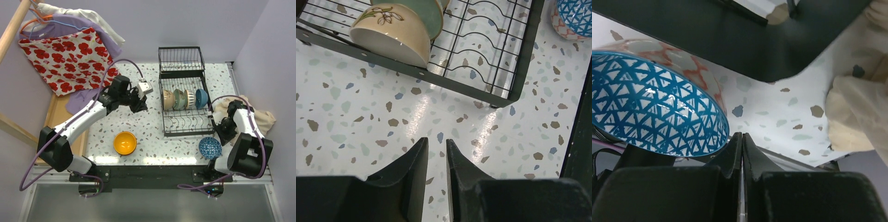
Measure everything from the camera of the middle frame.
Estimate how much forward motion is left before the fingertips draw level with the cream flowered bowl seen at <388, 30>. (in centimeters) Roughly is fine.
Around 13 cm forward.
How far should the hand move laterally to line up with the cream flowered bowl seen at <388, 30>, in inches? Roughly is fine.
Probably 2 in left.
